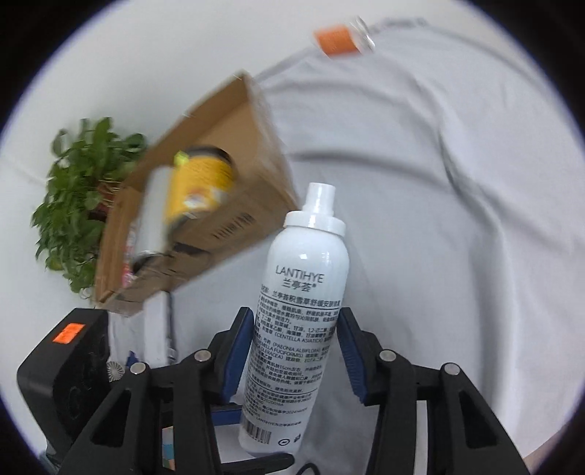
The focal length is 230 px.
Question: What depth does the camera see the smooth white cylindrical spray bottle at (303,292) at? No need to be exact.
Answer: ~10 centimeters

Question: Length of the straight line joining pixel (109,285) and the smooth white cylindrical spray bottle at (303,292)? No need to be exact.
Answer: ~42 centimeters

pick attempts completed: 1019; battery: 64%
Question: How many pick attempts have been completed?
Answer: 1019 pick attempts

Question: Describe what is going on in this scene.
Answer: A black gripper is around a white bottle covered in printed text, above a surface with a pale cloth on it. Behind it, a brown open container holds some items, including a yellow and black one. A green leafy plant is at the left.

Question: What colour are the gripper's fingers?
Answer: The gripper's fingers are black.

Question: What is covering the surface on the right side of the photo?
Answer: A pale, wrinkled cloth

